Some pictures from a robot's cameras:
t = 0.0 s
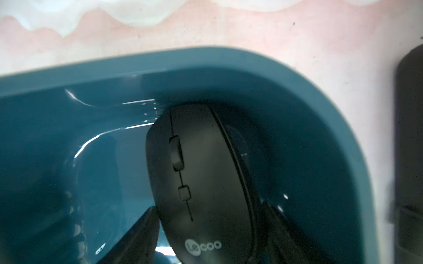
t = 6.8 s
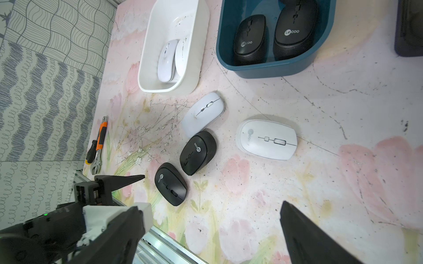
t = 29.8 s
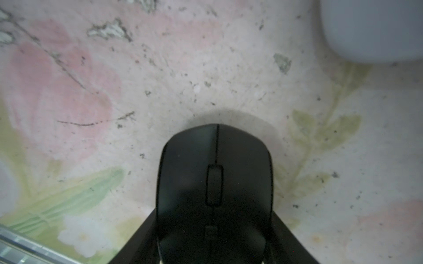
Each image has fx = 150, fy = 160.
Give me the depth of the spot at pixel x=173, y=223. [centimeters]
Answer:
~6.7 cm
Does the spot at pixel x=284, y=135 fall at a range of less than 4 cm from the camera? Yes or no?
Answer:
no
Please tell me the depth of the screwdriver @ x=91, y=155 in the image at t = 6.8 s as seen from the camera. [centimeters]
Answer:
~55.2 cm
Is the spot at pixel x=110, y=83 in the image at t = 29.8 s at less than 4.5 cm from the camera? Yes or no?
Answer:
no
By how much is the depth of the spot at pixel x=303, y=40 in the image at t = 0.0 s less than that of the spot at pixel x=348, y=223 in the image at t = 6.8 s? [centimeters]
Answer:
9.0 cm
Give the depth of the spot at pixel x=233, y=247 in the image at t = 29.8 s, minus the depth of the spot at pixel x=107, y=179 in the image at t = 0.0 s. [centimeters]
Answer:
-3.9 cm
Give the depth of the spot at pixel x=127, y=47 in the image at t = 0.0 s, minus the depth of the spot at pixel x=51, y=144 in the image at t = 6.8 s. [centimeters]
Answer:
-46.1 cm
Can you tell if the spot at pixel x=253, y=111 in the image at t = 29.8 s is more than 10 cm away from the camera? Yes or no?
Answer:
no
